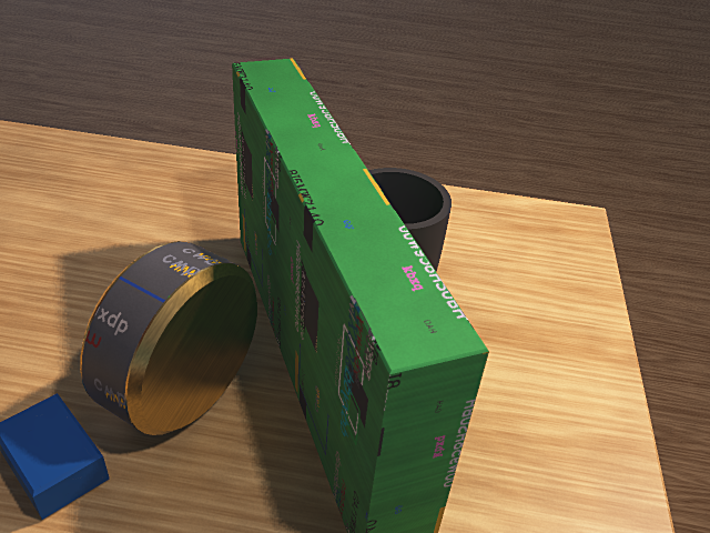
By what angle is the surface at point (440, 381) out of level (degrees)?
~90°
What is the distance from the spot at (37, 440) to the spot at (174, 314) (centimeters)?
~8.6 cm
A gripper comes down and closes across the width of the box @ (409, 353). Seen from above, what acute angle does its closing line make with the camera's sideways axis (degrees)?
~23°
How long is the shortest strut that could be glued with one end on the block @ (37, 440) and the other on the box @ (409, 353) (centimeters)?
~9.3 cm
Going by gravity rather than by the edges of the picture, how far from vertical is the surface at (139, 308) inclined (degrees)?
~61°
